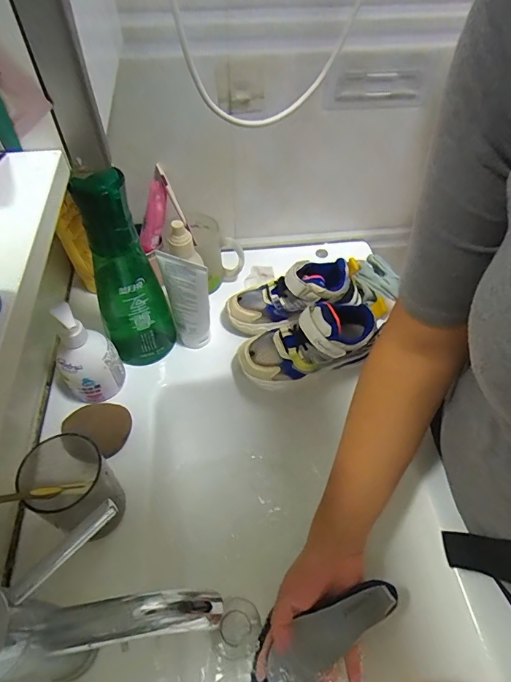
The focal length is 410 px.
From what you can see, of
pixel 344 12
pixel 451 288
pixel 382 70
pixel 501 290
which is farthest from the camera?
pixel 382 70

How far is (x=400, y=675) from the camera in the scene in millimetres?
426

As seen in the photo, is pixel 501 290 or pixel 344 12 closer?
pixel 501 290

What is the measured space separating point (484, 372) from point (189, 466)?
1.341 ft

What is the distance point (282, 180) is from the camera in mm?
601

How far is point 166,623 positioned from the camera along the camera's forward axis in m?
0.294

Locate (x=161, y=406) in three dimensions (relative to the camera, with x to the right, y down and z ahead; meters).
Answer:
(-0.119, 0.083, 0.527)

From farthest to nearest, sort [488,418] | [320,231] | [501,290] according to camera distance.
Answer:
[320,231] → [488,418] → [501,290]

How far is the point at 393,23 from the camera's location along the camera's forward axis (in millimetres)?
439

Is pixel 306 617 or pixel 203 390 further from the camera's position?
pixel 203 390

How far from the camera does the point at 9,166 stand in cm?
25.4

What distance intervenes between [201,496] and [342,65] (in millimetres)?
548

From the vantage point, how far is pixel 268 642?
17.63 inches

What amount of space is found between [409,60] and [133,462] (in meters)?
0.580

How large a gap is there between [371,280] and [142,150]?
0.343 meters

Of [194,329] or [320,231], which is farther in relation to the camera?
[320,231]

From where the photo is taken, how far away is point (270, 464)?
0.566m

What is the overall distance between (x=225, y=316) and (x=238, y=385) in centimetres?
10.0

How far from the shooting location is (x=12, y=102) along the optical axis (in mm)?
236

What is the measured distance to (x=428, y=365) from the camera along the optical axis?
361 mm

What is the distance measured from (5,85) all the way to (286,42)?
1.086ft

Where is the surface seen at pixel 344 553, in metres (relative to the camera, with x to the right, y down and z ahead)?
(0.091, 0.217, 0.422)

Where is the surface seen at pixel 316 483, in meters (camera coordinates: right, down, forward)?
(0.083, 0.195, 0.565)
